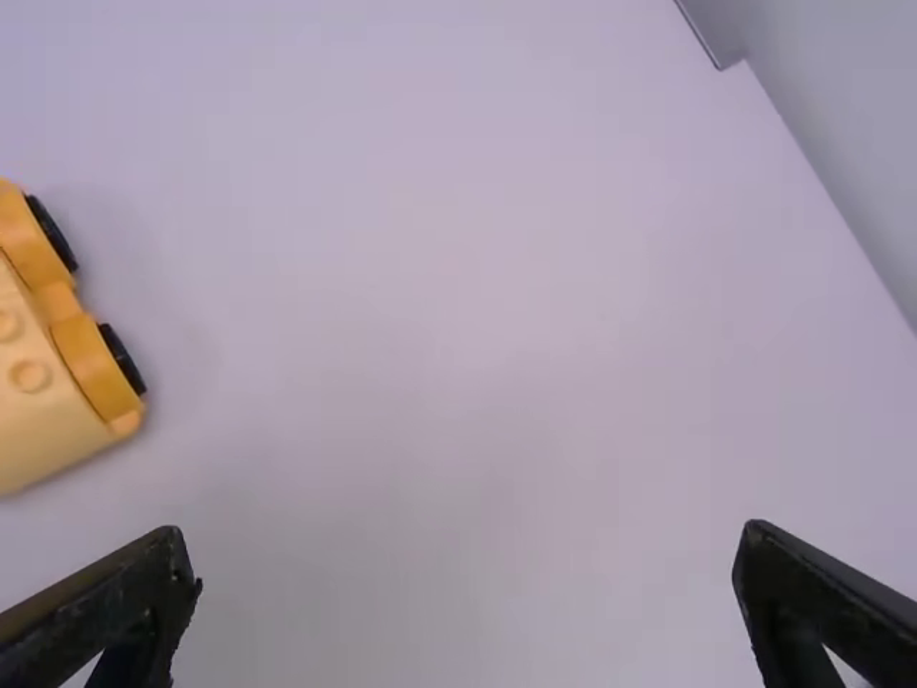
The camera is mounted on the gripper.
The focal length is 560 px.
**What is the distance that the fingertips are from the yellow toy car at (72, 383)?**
13.3 cm

